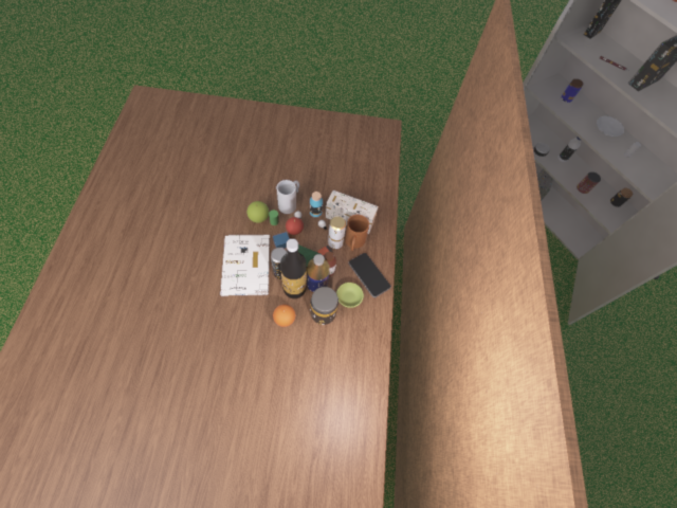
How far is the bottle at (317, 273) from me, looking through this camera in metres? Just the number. 1.23
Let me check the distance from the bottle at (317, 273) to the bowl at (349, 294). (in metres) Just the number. 0.18
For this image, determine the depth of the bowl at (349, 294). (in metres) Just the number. 1.36
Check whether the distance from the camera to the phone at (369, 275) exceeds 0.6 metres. yes
